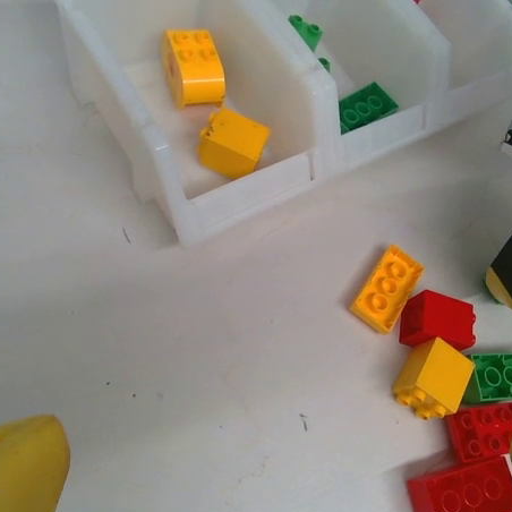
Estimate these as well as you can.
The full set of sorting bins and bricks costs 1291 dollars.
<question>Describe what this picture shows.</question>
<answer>Red, yellow and green toy bricks lie on a white surface beside a row of white bins, some of which already have bricks in them.</answer>
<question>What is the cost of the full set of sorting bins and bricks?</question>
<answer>It costs 1291 dollars.</answer>
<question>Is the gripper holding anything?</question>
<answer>No, nothing can be seen in the gripper's grasp.</answer>
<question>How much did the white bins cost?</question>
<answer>I can't tell the price of the bins from a photo.</answer>
<question>How wide do my fingers need to spread to hold the orange brick located at (x=386, y=288)?</question>
<answer>Approx. 33 millimeters</answer>
